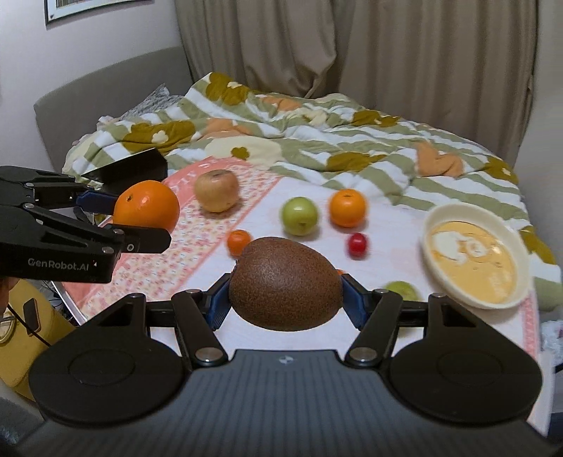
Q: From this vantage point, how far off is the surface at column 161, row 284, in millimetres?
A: Around 309 mm
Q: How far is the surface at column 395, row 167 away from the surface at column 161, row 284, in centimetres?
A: Around 72.6 cm
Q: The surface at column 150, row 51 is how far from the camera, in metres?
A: Around 1.244 m
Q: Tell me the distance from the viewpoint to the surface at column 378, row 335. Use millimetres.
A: Around 65 mm
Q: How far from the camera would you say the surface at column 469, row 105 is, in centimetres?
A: Around 107.6 cm
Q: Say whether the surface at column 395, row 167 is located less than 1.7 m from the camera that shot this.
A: Yes
